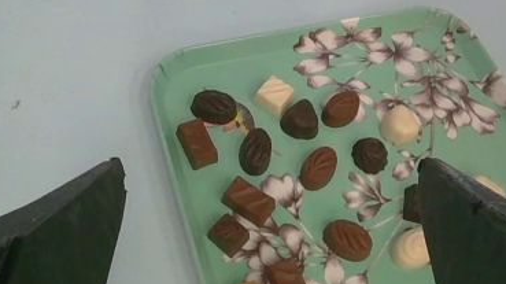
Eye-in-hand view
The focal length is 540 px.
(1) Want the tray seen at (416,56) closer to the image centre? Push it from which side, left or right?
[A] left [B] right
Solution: B
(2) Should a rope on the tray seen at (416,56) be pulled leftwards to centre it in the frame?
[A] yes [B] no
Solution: A
